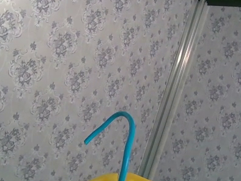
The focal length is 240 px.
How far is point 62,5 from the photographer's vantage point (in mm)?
435

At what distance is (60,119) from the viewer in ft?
1.644

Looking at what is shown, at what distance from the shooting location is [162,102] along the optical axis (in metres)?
0.781

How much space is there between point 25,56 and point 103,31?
18.1 centimetres

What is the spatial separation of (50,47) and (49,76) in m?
0.054

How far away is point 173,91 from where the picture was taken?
2.524 feet

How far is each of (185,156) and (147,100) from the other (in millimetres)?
215

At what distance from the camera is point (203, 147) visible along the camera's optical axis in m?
0.711

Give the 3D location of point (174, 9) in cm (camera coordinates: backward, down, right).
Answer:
(-69.6, -23.0, 15.5)

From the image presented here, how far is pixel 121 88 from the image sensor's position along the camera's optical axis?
0.617 m

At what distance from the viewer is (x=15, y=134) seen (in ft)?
1.420

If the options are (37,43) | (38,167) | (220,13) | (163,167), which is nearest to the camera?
(37,43)

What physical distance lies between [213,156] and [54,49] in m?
0.531

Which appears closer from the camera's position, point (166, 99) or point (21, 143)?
point (21, 143)

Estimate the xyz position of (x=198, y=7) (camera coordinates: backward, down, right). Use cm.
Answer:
(-74.5, -25.4, 23.9)

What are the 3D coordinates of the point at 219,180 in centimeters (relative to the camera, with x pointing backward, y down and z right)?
(-67.0, 25.3, 27.9)

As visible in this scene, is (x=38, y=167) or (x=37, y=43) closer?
(x=37, y=43)

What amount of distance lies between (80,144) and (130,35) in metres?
0.288

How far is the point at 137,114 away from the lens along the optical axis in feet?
2.309

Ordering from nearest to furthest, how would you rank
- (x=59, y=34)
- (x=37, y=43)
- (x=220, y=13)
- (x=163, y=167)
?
(x=37, y=43), (x=59, y=34), (x=220, y=13), (x=163, y=167)

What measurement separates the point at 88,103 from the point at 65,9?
0.209 m

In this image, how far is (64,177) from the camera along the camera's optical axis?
55.2 cm

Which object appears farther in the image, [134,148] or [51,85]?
[134,148]
